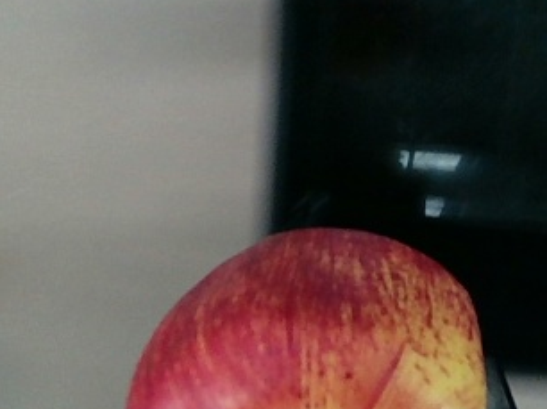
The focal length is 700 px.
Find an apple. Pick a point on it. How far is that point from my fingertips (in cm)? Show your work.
Where the fingertips would meet: at (330, 390), depth: about 16.4 cm
Apple: at (306, 406), depth: about 11.6 cm
Forward = object depth - fingertip depth = 11.6 - 16.4 = -4.8 cm
Right of the fingertips: about -0.1 cm
Down from the fingertips: about -1.6 cm
Total distance = sqrt(forward^2 + right^2 + down^2) = sqrt((-4.8)^2 + (-0.1)^2 + (-1.6)^2) = 5.1 cm
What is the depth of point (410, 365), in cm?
12.0
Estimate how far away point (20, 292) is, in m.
0.340
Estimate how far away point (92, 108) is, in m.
0.306
